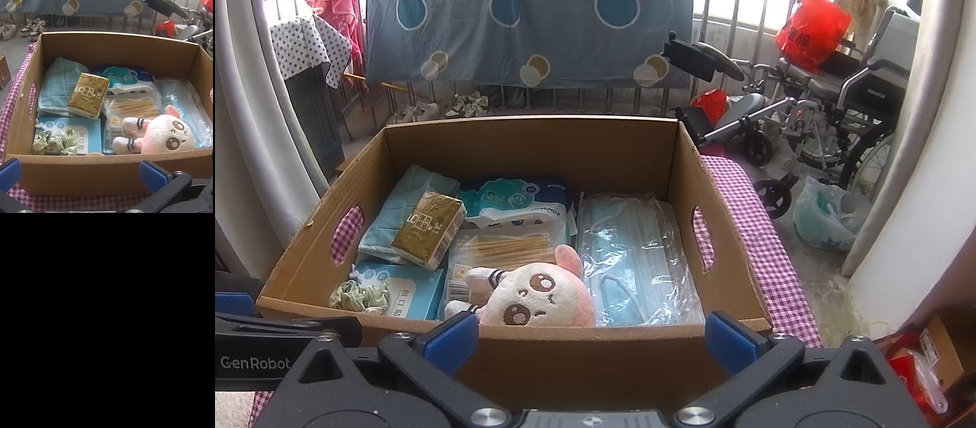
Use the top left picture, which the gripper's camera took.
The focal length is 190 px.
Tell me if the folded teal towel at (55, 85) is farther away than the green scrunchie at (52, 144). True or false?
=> True.
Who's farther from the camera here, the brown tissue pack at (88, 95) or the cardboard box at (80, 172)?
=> The brown tissue pack.
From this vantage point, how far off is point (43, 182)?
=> Approx. 19.1 centimeters.
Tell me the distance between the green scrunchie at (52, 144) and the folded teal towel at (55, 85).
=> Approx. 12.3 centimeters.
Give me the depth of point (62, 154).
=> Approx. 23.5 centimeters.
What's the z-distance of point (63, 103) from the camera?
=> Approx. 30.5 centimeters.
